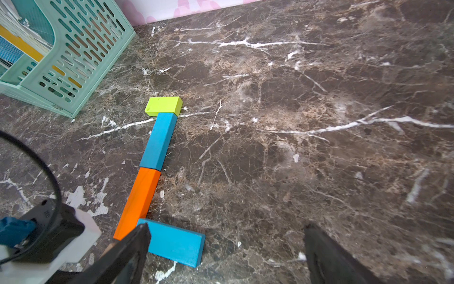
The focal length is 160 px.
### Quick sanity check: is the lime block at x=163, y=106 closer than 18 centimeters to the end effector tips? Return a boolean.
False

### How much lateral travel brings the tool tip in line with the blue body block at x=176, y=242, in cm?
Left by 5.8 centimeters

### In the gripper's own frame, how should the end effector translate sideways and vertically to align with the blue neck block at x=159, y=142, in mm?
Left by 103 millimeters and down by 22 millimeters

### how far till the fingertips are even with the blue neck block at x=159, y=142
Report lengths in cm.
15.7 centimeters

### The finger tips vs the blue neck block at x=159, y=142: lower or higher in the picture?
Lower

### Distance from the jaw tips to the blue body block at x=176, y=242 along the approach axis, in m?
0.054 meters

